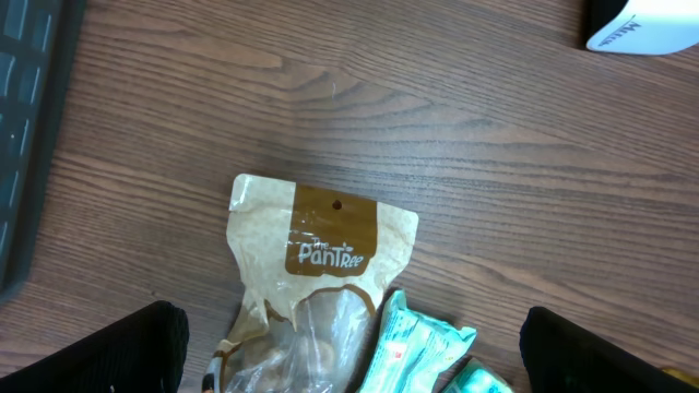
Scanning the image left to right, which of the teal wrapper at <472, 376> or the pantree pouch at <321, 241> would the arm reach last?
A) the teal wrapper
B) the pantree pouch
A) the teal wrapper
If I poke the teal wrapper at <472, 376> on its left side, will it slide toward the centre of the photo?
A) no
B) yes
A) no
